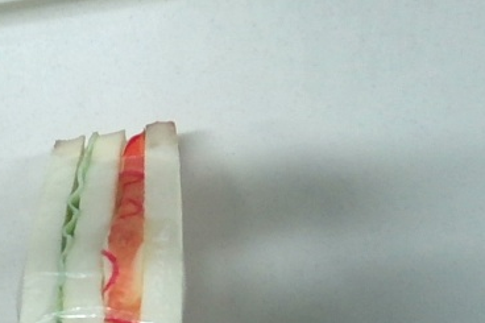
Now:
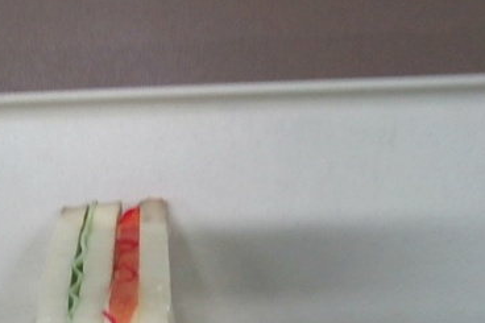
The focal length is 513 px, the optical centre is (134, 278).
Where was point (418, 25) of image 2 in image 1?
out of view
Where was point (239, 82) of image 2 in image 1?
out of view
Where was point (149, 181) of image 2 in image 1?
[166, 75]
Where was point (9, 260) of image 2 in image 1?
[27, 179]
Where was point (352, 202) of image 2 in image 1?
[389, 74]
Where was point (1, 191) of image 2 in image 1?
[10, 105]
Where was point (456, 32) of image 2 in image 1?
out of view
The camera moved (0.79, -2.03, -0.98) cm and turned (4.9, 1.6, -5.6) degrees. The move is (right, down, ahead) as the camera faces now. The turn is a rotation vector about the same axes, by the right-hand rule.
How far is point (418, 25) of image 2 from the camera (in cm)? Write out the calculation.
Match in image 1: out of view, so can't triangulate
Depth by eye ≈ 20.4 cm
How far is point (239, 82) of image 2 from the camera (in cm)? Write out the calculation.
Match in image 1: out of view, so can't triangulate
Depth by eye ≈ 21.4 cm
